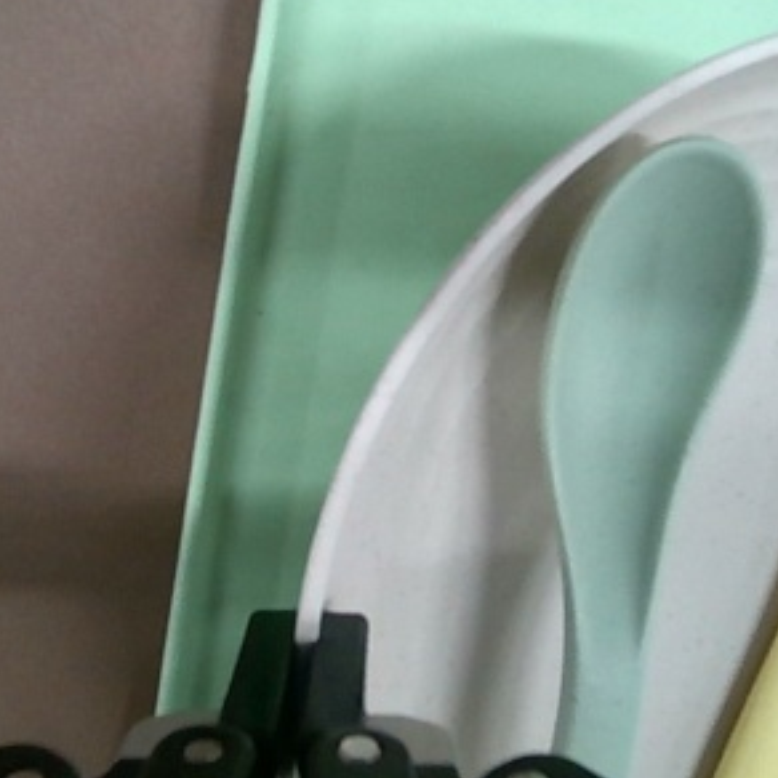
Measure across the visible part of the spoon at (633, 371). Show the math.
True size ≈ 8.5 cm
Edges: (565, 636), (695, 136)
Size in pixels = sqrt((695 - 565)^2 + (636 - 136)^2) = 517 px
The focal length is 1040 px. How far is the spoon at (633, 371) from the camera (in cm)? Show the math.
Depth = focal length * true size / size in pixels = 1040 * 8.5 / 517 = 17.1 cm
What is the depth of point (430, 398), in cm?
16.3
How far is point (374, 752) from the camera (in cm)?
11.9
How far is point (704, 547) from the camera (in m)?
0.193
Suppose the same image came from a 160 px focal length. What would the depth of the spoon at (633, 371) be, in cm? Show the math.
Depth = focal length * true size / size in pixels = 160 * 8.5 / 517 = 2.6 cm
